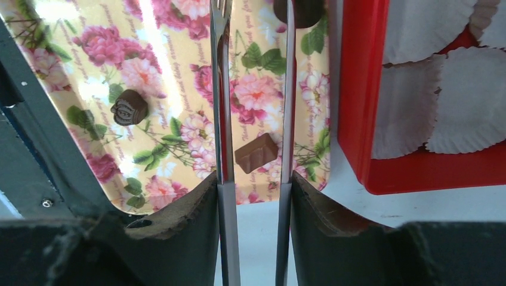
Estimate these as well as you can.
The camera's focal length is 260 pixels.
### To get farther from the paper cup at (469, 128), which way should the gripper slide sideways in the camera's view, right or left?
Left.

### Counting items across the picture from one side, which side, right or left, should you count from for the paper cup to be counted after the brown bar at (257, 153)?
Left.

### Suppose someone pokes the floral tray at (102, 47) so it slides left in the picture; does it go away from the centre or toward the centre of the frame?
Away from the centre.

### Which side of centre, right or left, is the only one the part of the red box at (424, 171) is absent from?
Left.

